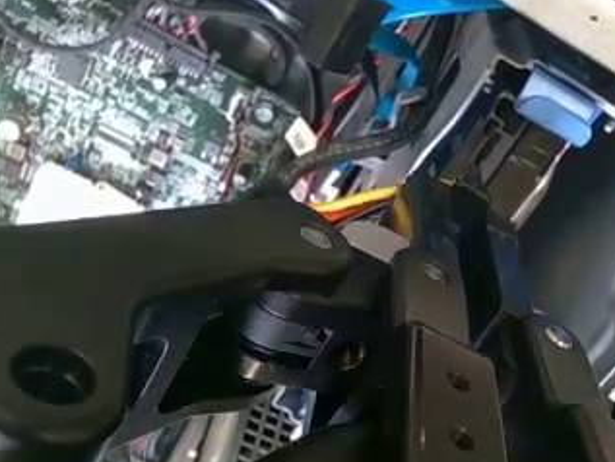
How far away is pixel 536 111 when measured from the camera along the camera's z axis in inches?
6.06

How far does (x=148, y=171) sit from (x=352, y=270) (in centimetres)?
22.8

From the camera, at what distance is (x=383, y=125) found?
0.743 feet

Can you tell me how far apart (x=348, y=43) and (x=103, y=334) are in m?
0.071

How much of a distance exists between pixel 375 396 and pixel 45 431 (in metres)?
0.043

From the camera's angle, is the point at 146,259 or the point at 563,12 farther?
the point at 563,12

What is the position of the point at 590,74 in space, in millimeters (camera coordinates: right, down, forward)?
(60, -33, 156)

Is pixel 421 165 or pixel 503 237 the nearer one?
pixel 503 237

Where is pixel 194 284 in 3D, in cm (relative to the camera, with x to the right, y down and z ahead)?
(-1.3, 0.6, 9.4)

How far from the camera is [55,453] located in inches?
2.66

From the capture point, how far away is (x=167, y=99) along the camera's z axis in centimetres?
31.9

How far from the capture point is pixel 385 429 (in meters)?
0.089

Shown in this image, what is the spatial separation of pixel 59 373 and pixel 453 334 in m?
0.058

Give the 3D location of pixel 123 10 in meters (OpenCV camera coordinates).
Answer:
(-0.068, -0.083, 0.305)

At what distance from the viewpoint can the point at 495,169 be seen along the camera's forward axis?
171mm

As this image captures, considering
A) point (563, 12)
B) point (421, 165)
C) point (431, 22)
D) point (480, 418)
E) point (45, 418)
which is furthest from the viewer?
point (431, 22)

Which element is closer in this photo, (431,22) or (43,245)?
(43,245)

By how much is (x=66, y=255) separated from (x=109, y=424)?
0.023 m

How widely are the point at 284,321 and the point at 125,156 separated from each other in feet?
0.778

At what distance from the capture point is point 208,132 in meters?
0.323

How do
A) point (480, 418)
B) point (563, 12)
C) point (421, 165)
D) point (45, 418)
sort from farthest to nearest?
point (421, 165) → point (563, 12) → point (480, 418) → point (45, 418)

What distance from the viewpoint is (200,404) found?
112 mm

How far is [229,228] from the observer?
108mm
